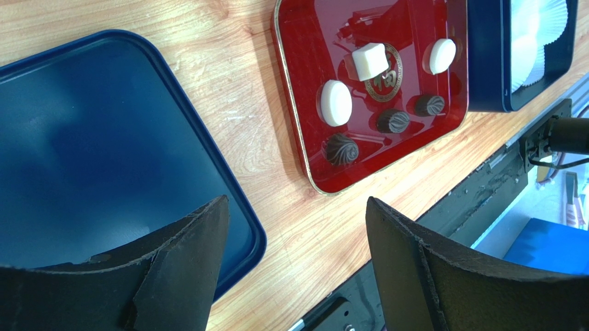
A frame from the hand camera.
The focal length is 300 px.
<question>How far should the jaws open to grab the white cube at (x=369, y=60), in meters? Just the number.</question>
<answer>0.029</answer>
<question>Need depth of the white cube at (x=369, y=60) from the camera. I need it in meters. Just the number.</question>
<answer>0.259</answer>
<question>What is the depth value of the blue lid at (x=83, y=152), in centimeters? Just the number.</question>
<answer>17.1</answer>
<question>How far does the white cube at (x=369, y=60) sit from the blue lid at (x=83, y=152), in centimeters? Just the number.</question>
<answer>22.3</answer>
